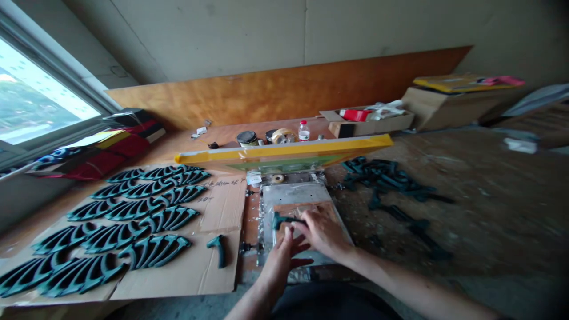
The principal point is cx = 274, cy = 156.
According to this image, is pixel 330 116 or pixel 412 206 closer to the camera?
pixel 412 206

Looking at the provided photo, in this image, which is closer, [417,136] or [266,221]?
[266,221]

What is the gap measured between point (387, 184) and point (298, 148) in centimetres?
62.2

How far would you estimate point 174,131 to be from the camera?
1.426 meters

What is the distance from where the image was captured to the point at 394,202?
523 mm

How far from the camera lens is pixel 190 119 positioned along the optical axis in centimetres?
128.7

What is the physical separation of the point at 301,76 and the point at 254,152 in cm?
106.6

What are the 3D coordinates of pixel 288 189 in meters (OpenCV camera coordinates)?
(0.056, 0.176, 0.541)

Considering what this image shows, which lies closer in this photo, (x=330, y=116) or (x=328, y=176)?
(x=328, y=176)

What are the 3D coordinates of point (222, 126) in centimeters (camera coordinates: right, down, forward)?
(-51.8, -38.5, 133.7)

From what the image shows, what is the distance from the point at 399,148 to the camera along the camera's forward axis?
77.9 centimetres

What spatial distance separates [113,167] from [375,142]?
1570 mm

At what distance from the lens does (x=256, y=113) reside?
122.4cm

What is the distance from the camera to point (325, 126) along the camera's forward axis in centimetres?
111.4

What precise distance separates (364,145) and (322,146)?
0.049m

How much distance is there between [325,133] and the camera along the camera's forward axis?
3.399 feet

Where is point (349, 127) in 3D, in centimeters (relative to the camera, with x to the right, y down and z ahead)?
(43.7, -22.1, 79.6)

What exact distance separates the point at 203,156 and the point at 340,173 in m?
0.664

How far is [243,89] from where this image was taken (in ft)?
3.312

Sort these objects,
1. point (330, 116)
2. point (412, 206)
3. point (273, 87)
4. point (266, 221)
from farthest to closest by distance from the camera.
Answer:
1. point (273, 87)
2. point (330, 116)
3. point (412, 206)
4. point (266, 221)

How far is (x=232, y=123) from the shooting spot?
132.1cm

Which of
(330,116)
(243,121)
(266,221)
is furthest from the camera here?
(243,121)

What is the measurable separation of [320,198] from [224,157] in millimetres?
450
